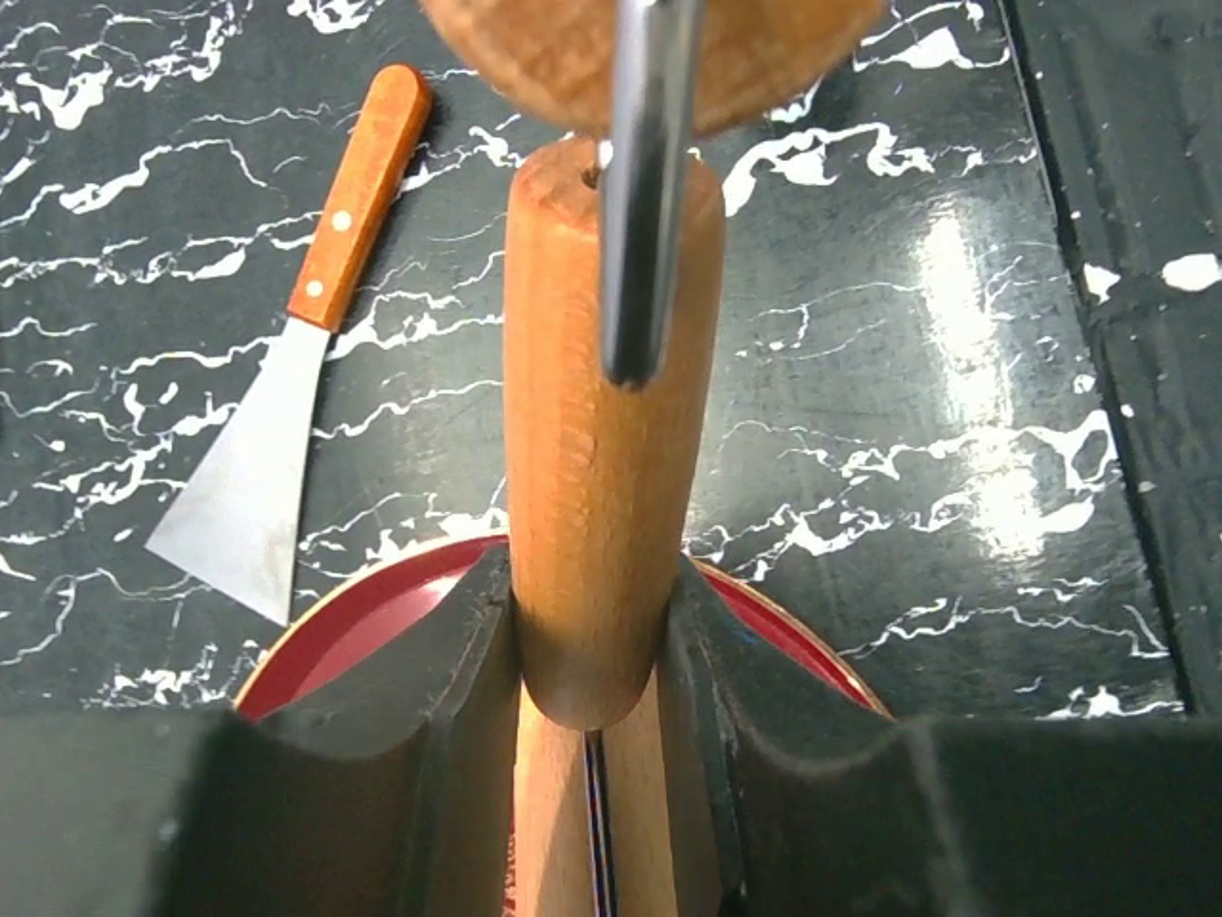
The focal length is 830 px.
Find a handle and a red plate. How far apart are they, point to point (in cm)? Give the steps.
Handle: at (394, 113), depth: about 34.3 cm
Red plate: at (382, 600), depth: about 33.9 cm
Gap in the image plane: about 20.2 cm
Depth gap = 34.3 - 33.9 = 0.4 cm
Straight-line distance = sqrt(gap in the image plane^2 + depth gap^2) = sqrt(20.2^2 + 0.4^2) = 20.2 cm
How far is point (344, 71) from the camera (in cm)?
37.0
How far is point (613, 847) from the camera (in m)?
0.124
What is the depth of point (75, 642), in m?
0.385
